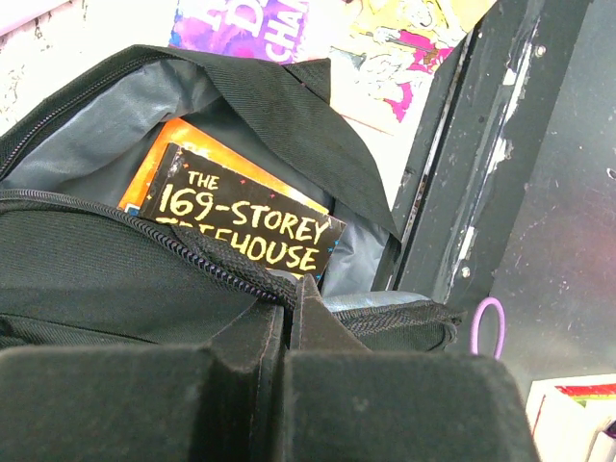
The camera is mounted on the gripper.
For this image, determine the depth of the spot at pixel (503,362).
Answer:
Around 46.6 cm.
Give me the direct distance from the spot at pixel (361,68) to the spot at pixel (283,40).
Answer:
6.6 cm
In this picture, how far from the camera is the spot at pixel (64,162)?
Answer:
It's roughly 20.2 cm from the lens.
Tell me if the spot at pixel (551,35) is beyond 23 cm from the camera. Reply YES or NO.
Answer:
YES.
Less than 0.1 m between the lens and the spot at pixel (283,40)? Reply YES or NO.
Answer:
NO.
